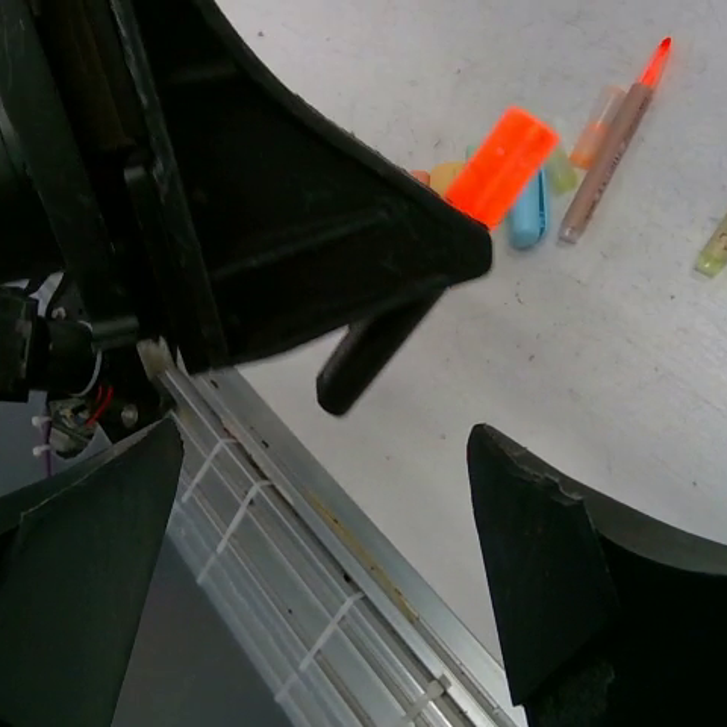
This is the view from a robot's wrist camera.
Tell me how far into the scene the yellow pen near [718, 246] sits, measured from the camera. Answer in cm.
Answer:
Roughly 26 cm.
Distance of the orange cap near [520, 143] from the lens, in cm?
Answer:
15 cm or so.
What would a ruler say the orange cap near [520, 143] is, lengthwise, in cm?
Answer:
About 3 cm, I think.
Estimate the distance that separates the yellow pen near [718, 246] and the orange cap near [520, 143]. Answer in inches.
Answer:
Close to 6 in.
